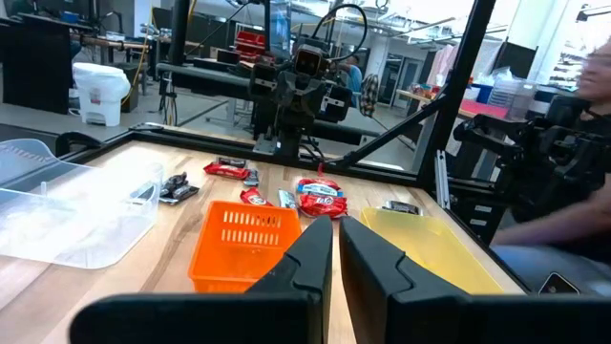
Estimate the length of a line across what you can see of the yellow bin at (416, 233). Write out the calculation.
True span ≈ 18.1 cm
Edge pixels: (381, 209), (502, 290)
Apparent span = √((502 − 381)² + (290 − 209)²) = 146 px
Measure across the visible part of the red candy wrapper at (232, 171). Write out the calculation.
True span ≈ 8.8 cm
Edge pixels: (206, 167), (248, 174)
Apparent span = √((248 − 206)² + (174 − 167)²) = 43 px
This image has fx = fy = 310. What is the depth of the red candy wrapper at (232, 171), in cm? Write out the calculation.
Distance from the camera = focal length × true span ÷ apparent span = 310 × 8.8 ÷ 43 = 63.4 cm
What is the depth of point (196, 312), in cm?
3.5
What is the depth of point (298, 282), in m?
0.06
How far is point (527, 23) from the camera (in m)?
3.26
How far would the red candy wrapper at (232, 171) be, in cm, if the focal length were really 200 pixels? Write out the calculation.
Distance from the camera = focal length × true span ÷ apparent span = 200 × 8.8 ÷ 43 = 40.9 cm
